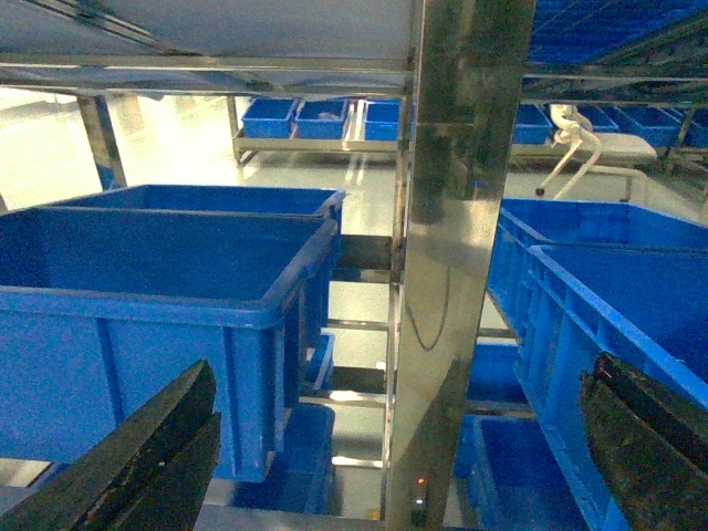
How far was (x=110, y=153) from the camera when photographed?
962 millimetres

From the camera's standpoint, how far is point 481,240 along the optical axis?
0.193 m

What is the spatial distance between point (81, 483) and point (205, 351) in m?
0.286

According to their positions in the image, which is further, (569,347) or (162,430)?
(569,347)

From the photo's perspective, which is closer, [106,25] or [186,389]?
[186,389]

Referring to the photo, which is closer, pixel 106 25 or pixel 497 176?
pixel 497 176

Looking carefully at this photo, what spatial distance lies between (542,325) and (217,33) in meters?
0.423

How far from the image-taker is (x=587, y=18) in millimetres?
380

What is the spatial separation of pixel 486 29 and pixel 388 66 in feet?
0.975

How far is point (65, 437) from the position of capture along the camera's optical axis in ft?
1.271

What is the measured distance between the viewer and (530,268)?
539mm

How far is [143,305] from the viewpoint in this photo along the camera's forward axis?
0.328 meters

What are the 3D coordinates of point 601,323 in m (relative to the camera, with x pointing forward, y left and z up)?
(0.356, -0.192, -0.038)

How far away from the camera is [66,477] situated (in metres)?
0.068

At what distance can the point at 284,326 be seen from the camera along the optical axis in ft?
1.325

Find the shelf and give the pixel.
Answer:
(454, 221)

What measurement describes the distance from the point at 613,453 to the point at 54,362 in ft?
1.322

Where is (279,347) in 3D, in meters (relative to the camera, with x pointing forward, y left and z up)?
(0.373, 0.069, -0.060)
